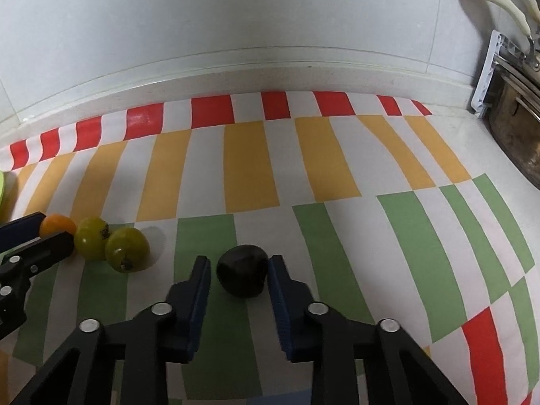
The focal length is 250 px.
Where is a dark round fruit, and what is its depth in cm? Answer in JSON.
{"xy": [242, 275], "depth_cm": 11.7}
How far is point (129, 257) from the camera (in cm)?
12.6
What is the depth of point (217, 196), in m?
0.178
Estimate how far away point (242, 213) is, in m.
0.166
